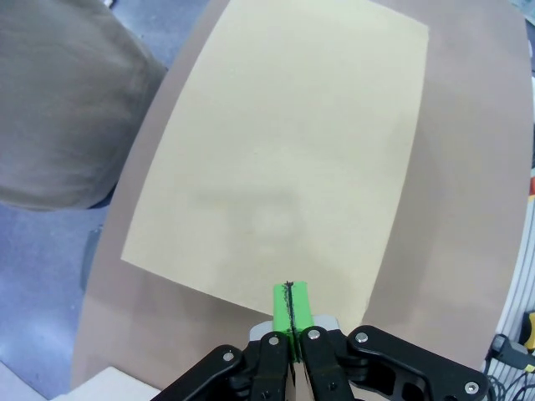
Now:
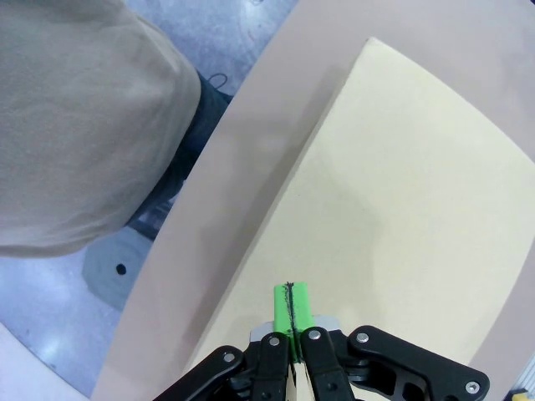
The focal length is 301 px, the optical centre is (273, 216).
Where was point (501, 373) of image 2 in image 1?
[495, 253]
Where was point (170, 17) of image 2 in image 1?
hidden
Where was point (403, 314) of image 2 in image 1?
[315, 112]
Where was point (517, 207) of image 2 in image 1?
[394, 36]
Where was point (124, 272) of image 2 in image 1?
hidden
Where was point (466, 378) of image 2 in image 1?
on the gripper
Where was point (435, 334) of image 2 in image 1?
[355, 129]
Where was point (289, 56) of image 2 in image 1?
[218, 14]
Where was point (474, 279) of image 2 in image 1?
[373, 84]
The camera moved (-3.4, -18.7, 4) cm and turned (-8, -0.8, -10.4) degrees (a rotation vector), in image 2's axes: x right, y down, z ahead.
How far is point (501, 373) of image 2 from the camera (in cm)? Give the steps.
In image 1: (495, 253)
Lens distortion: too large to triangulate
Depth by eye ~ 33.7 cm
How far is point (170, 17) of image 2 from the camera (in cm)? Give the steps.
In image 1: hidden, so can't triangulate
Depth by eye ~ 107.0 cm
